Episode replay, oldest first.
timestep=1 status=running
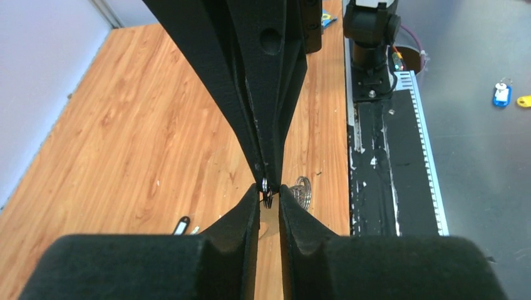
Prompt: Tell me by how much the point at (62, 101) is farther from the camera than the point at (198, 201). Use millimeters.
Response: 241mm

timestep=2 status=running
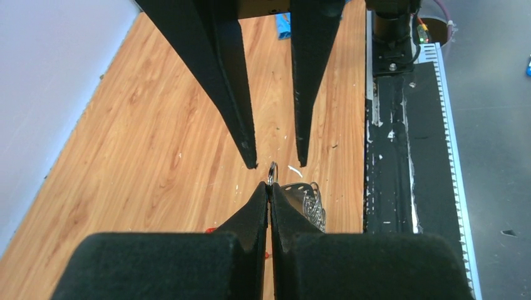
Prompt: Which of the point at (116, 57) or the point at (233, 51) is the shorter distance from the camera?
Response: the point at (233, 51)

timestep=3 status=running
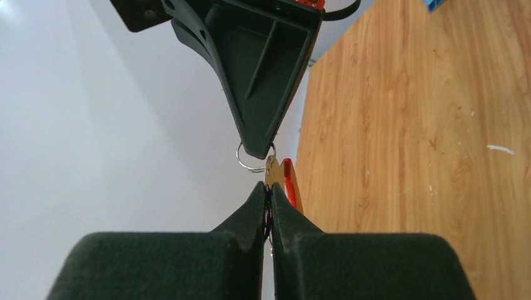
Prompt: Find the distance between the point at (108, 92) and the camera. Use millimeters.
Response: 768mm

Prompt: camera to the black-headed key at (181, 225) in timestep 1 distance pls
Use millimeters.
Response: 461mm

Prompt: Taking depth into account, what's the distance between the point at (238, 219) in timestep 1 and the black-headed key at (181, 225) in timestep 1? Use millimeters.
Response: 408mm

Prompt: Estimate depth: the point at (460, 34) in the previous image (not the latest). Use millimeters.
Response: 496mm

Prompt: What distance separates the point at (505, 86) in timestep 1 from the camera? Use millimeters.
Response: 462mm

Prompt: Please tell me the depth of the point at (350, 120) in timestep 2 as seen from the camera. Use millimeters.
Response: 475mm

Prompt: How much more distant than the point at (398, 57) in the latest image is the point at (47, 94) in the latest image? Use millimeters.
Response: 109mm

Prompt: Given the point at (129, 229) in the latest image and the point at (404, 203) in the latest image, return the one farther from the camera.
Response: the point at (129, 229) in the latest image

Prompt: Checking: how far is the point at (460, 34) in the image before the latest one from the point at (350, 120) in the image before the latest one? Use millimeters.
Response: 269mm

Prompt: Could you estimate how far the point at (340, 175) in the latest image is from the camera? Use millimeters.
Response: 656mm

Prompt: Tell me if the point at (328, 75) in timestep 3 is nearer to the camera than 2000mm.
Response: yes

